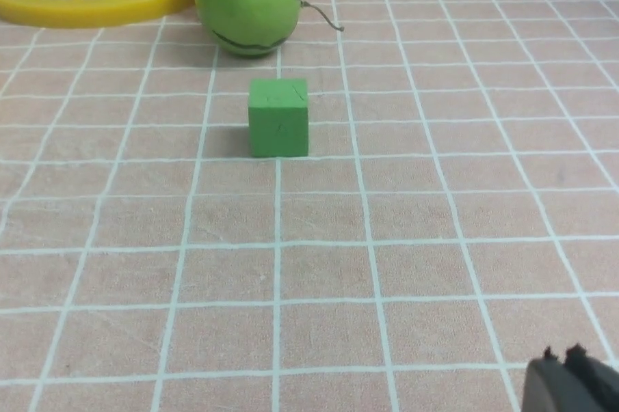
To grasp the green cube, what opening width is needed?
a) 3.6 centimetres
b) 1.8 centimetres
a) 3.6 centimetres
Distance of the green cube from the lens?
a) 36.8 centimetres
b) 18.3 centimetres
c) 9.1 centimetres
a) 36.8 centimetres
